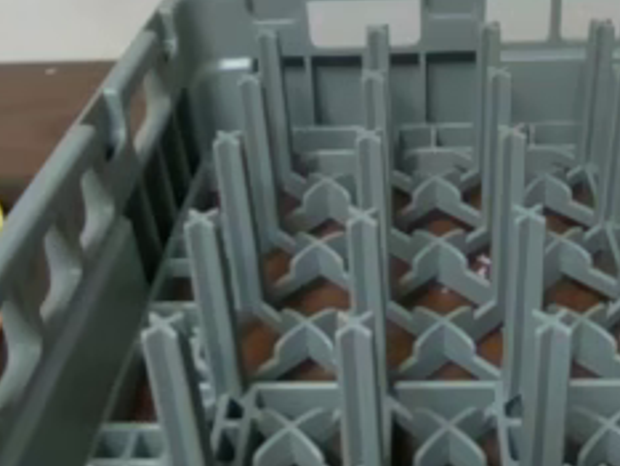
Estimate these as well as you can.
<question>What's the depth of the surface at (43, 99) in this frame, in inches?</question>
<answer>23.2 inches</answer>
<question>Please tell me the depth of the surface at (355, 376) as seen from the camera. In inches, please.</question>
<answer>10.2 inches</answer>
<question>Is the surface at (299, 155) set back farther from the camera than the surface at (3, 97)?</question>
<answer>Nope</answer>
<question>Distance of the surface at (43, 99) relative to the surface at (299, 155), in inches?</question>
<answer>8.7 inches</answer>
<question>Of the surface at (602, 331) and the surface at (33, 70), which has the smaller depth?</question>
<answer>The surface at (602, 331)</answer>
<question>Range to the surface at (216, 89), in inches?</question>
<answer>18.7 inches</answer>
